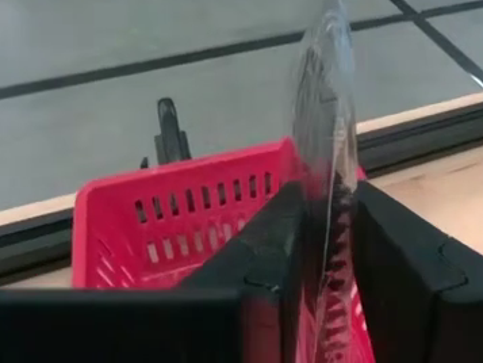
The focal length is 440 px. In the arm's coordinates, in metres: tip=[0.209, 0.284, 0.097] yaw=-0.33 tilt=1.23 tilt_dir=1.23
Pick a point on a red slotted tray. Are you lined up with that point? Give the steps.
Red slotted tray: at (181, 213)
Spot straight below the gripper: (332, 199)
Error right in the picture ≈ -0.056 m
Error up in the picture ≈ 0.049 m, after correcting for the viewing angle (in raw pixels, the point is below the landing spot)
Picture right, in the arm's axes = (cos(yaw), sin(yaw)) = (cos(-0.33), sin(-0.33)) = (0.946, -0.324)
Picture up, in the arm's axes = (-sin(yaw), cos(yaw)) = (0.324, 0.946)
Move = error right × picture right + error up × picture up = -0.056 × (0.946, -0.324) + 0.049 × (0.324, 0.946) = (-0.037, 0.064) m
New position = tip + move = (0.209, 0.284) + (-0.037, 0.064) = (0.172, 0.348) m
Length of the move = √((-0.037)² + 0.064²) = 0.074 m
Lined up (within 0.02 m)? 0.074 ≥ 0.02, so no
